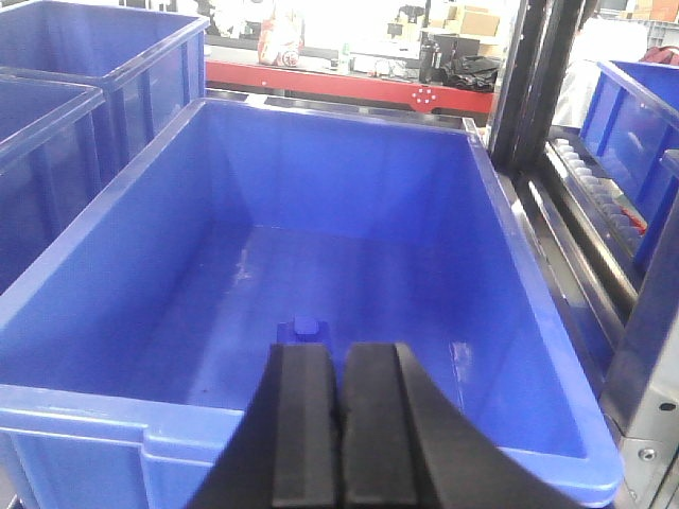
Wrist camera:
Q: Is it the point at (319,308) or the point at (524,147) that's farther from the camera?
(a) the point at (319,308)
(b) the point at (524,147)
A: (b)
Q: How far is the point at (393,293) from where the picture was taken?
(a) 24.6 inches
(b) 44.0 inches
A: (a)
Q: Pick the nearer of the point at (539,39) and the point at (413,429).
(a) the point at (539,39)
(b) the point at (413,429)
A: (b)
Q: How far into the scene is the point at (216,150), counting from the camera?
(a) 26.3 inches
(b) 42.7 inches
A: (a)
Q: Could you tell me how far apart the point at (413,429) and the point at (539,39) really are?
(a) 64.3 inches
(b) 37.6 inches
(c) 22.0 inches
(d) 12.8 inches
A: (b)
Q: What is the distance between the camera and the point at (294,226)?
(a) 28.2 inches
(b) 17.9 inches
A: (a)
